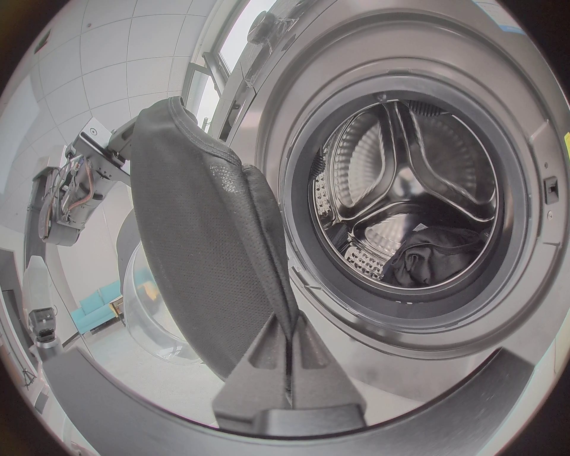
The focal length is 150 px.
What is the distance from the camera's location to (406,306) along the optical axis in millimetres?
195

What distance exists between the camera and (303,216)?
0.288 metres

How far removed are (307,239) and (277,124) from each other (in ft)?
0.666

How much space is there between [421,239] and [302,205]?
221 millimetres

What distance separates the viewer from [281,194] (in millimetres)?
259

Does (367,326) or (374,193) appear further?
(374,193)

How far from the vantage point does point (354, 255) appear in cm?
47.7

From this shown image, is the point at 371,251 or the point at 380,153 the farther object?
the point at 371,251

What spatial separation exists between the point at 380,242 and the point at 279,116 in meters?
0.456

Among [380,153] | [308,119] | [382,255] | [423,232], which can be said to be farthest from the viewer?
[382,255]

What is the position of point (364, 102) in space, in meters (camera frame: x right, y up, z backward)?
(0.081, 0.130, -0.121)

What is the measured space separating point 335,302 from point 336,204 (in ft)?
1.153

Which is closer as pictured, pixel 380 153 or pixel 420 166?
pixel 420 166

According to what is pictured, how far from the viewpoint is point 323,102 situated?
141 mm

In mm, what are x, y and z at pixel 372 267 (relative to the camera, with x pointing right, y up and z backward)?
(270, -124, -432)

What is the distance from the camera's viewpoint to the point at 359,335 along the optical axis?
243 millimetres

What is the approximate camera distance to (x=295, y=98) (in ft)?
0.544

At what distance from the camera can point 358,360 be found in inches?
10.08

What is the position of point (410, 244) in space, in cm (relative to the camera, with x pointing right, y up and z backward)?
(21.4, -2.8, -21.9)

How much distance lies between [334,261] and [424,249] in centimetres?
17.2

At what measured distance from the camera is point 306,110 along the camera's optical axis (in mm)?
166

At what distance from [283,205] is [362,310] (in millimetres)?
224

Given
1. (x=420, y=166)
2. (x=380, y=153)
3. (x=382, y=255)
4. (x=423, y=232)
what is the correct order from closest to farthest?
(x=423, y=232) → (x=420, y=166) → (x=380, y=153) → (x=382, y=255)
